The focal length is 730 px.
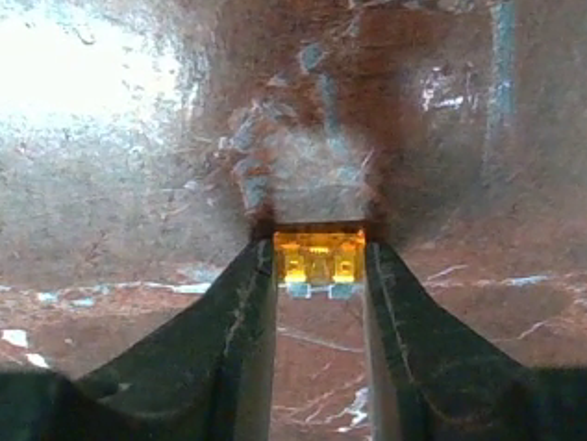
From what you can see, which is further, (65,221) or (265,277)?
(65,221)

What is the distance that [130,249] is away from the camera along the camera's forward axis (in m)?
0.149

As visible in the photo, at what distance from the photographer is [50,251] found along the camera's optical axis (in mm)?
149

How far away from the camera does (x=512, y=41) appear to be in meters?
0.116

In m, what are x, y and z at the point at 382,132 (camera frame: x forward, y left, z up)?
(0.129, -0.016, 0.016)

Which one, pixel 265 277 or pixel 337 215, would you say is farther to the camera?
pixel 337 215

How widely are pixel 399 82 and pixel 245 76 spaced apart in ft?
0.085

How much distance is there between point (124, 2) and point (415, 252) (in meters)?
0.076

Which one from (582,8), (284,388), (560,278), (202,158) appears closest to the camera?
(582,8)

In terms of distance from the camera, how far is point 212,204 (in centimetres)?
14.1

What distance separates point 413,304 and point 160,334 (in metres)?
0.036

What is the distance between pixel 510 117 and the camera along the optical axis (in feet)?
0.416

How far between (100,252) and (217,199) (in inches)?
1.12

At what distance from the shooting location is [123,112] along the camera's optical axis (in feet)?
0.412

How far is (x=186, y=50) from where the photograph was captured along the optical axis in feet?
0.385

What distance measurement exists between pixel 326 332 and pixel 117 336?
0.047m

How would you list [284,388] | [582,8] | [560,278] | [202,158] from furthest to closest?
[284,388]
[560,278]
[202,158]
[582,8]

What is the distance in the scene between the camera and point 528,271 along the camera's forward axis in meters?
0.155

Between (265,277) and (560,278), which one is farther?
(560,278)

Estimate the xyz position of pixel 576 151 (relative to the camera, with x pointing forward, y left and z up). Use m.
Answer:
(0.132, -0.053, 0.013)

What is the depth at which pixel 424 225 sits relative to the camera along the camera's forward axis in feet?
0.476

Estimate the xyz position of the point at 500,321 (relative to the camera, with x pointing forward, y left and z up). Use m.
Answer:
(0.167, -0.048, -0.023)
